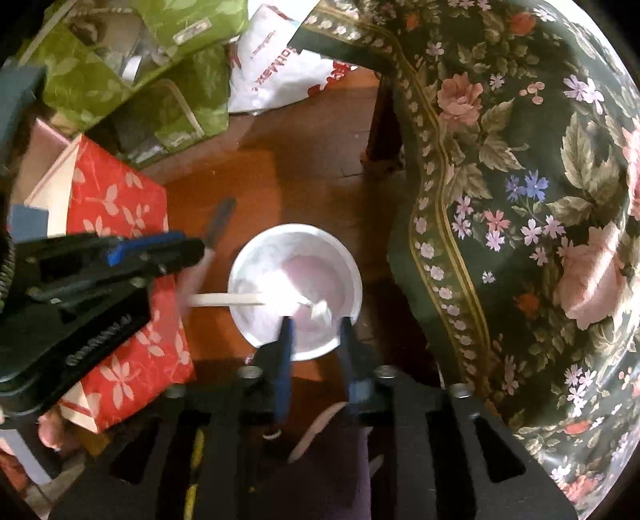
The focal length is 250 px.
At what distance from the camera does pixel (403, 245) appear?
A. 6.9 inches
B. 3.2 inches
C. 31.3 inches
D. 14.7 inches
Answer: A
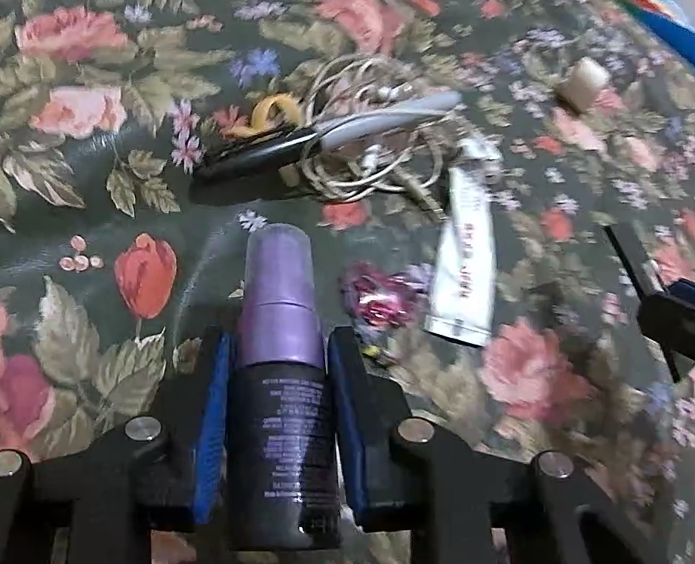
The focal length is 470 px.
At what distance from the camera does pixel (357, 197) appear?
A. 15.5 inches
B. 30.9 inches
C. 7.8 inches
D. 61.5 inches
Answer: C
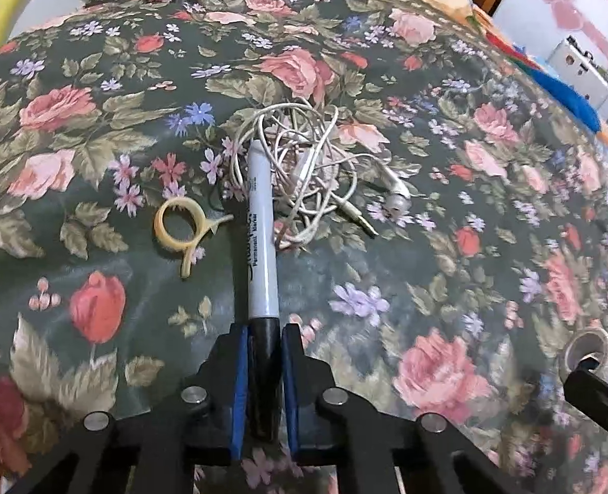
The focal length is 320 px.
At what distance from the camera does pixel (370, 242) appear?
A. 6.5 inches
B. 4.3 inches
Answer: A
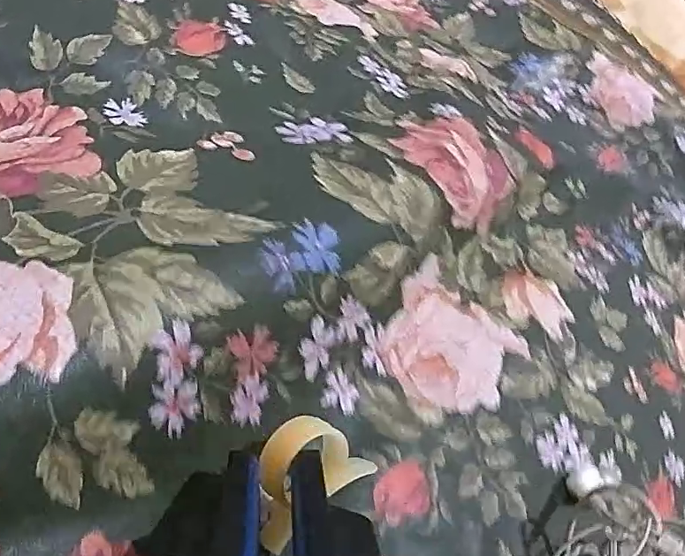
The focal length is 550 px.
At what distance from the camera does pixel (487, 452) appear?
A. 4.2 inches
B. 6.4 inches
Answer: B
